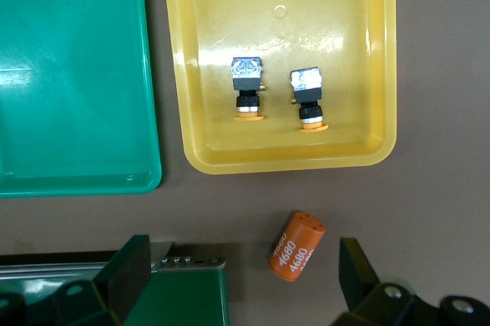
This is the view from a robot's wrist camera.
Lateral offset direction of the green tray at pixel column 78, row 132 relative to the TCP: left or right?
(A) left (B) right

A

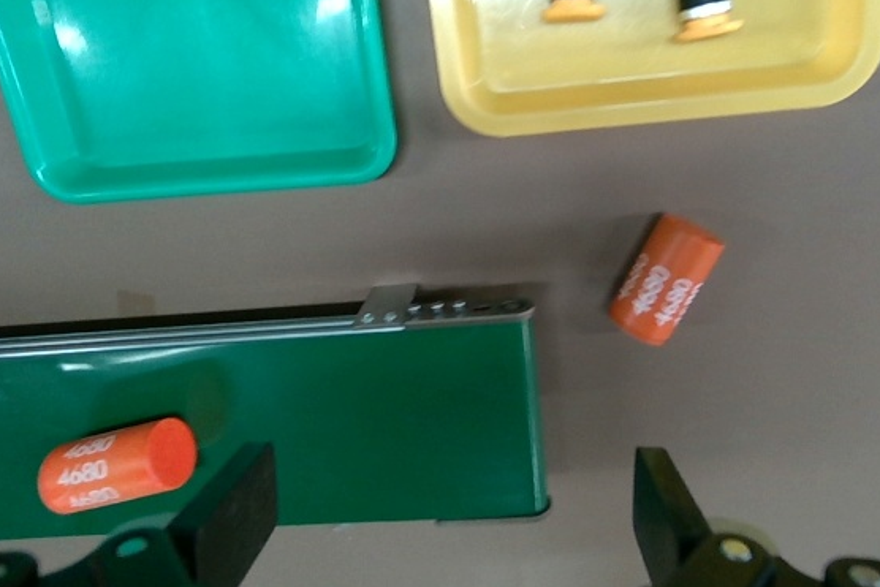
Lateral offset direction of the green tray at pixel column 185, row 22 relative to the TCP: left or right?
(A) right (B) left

B

